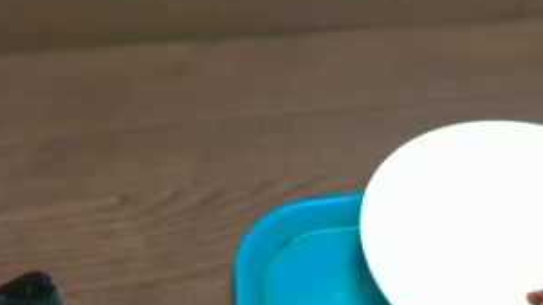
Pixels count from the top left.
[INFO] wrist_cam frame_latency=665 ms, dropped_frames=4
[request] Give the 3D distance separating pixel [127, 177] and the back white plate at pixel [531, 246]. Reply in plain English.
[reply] Best guess: 26.8 cm.
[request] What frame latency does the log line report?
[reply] 665 ms
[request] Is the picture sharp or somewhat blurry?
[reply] Somewhat blurry
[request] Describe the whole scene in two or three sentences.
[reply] A brown wood-grain surface fills most of the view. On the right, a plain white round object, which looks like a plate, overlaps a bright blue container with rounded corners. A small dark object pokes in at the bottom left corner.
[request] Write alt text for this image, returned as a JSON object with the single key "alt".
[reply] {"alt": "A white round object overlapping a blue tray-like container on a brown wood-grain surface"}
